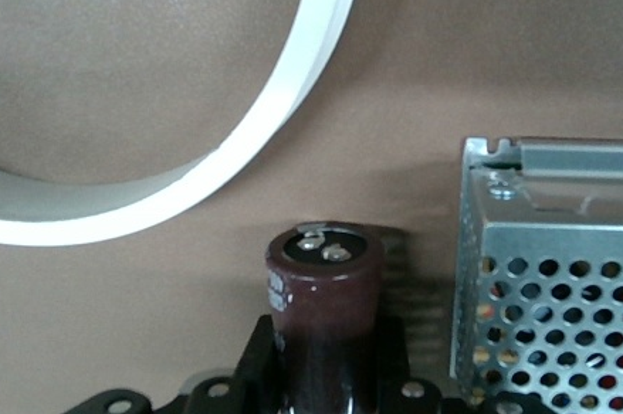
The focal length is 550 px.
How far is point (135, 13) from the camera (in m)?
0.14
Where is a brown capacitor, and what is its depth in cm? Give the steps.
Pixel: (322, 265)
Endpoints: (278, 350), (373, 350)
Apparent size = 373 - 278 = 95 px
Physical size: about 2.3 cm
Depth = focal length * physical size / apparent size = 550 * 2.3 / 95 = 13.3 cm
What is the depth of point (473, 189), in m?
0.13
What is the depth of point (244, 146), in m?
0.12
